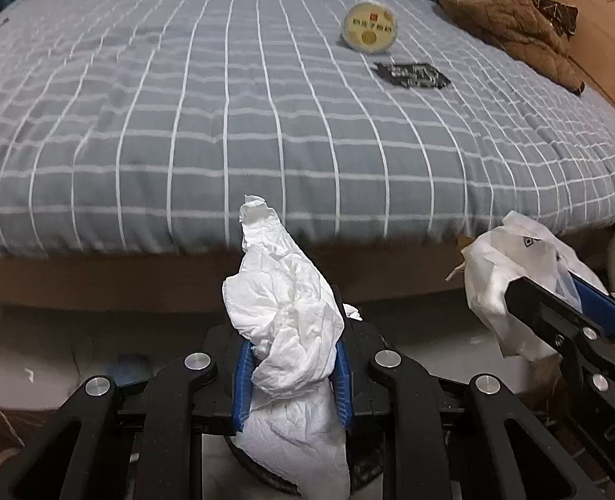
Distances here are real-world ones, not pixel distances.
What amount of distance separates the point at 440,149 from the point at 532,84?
1.610 ft

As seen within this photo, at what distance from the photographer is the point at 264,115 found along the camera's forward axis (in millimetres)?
294

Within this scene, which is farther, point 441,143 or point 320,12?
point 320,12

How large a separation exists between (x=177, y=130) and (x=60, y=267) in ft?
0.710

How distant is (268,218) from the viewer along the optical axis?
5.50 inches

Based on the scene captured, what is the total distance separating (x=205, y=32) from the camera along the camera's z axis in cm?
38.6

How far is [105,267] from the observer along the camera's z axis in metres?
0.313

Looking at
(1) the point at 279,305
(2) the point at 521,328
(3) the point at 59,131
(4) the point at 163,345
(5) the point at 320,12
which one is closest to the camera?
(1) the point at 279,305

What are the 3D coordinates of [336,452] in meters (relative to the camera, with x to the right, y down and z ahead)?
(0.010, 0.066, 0.092)

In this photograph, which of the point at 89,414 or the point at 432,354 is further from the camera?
the point at 432,354

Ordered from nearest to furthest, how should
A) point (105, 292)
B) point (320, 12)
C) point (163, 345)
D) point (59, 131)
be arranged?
point (59, 131) → point (105, 292) → point (320, 12) → point (163, 345)

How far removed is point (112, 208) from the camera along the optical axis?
24.3 centimetres

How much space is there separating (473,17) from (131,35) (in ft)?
2.659

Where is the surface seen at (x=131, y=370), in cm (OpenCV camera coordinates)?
(-35.1, 25.3, 56.9)

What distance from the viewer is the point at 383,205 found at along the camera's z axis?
29.4 cm

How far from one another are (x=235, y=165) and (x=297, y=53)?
233 mm

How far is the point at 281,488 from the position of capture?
1.141ft

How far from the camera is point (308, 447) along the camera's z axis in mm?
90

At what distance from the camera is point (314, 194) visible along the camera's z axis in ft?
0.916

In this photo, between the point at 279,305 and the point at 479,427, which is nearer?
the point at 479,427

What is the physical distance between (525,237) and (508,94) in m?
0.491

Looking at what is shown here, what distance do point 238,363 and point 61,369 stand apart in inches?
30.04

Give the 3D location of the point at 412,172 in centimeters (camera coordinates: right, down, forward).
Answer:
(10.2, -7.3, 30.0)
